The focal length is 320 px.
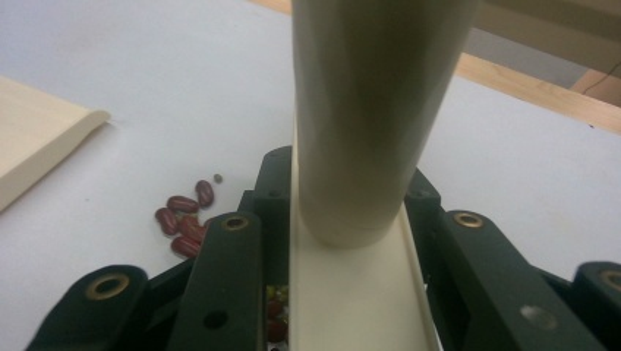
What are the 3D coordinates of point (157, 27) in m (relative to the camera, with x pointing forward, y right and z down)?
(0.258, -0.124, -0.121)

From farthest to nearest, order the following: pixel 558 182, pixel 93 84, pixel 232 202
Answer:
pixel 558 182 → pixel 93 84 → pixel 232 202

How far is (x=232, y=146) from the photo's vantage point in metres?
0.193

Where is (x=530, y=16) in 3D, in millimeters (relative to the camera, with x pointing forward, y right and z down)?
(1196, 836, -601)

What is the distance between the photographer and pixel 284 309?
0.404 feet

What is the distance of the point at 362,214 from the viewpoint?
70 mm

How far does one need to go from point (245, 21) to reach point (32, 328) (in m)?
0.265

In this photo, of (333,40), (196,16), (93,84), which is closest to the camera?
(333,40)

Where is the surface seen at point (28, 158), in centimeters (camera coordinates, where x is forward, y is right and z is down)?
(14.4, -12.9, -0.8)

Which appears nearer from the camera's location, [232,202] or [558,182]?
[232,202]

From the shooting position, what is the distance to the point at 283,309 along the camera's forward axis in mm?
124

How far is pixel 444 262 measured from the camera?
71 millimetres

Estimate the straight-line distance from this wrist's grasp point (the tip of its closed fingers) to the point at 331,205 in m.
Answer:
0.043

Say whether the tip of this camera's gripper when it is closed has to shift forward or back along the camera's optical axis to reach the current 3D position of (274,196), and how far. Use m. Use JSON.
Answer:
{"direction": "back", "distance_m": 0.030}

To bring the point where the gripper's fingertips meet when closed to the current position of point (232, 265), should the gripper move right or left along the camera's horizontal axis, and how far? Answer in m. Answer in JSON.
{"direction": "left", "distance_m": 0.024}

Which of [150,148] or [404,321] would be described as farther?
[150,148]

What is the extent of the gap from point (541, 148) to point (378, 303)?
0.255 m

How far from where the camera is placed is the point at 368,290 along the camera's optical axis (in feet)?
0.228

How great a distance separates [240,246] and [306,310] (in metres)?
0.019

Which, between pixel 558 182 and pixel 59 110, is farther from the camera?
pixel 558 182

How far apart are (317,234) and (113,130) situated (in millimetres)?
163

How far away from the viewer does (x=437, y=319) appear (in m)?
0.073

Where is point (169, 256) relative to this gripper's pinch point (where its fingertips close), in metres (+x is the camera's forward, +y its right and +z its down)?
(0.033, -0.073, 0.031)

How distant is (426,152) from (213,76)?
0.532 feet

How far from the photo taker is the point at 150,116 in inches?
7.73

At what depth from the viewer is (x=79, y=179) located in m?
0.161
